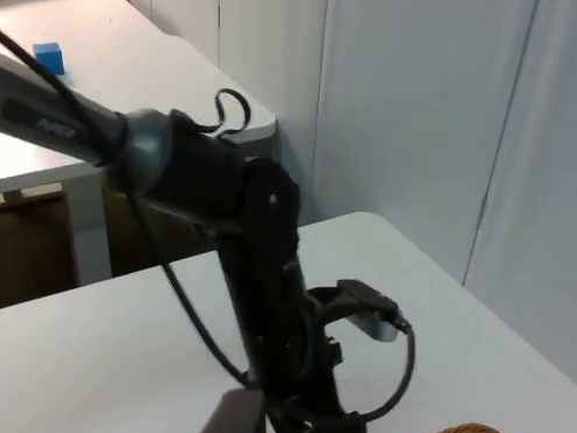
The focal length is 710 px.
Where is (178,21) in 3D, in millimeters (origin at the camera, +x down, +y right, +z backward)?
(-459, -259, -1711)

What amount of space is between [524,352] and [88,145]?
0.668 meters

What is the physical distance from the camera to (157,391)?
0.785 m

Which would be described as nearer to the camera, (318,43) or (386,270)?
(386,270)

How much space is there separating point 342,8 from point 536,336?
55.1 cm

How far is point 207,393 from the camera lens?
30.99 inches

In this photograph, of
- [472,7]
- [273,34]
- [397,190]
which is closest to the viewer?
[472,7]

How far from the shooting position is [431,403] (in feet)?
2.631

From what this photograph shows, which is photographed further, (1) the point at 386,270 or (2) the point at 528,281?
(1) the point at 386,270

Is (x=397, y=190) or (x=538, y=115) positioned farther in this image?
(x=397, y=190)

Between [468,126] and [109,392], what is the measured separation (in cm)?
53.6

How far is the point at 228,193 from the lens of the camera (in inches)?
17.79

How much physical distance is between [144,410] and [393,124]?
539mm

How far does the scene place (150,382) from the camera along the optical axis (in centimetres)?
79.5

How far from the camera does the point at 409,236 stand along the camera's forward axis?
1082 mm

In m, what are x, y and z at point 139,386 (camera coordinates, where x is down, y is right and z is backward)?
(0.189, -0.165, -0.789)

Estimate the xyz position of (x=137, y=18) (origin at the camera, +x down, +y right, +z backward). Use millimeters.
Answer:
(-497, -378, -1823)

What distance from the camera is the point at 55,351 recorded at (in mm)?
824

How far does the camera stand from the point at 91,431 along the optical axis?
0.733 meters

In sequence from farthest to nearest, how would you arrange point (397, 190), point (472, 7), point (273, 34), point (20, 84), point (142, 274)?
point (273, 34) → point (397, 190) → point (142, 274) → point (472, 7) → point (20, 84)

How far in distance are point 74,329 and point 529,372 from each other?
551 millimetres

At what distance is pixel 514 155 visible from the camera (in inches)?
33.32

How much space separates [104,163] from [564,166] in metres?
0.553
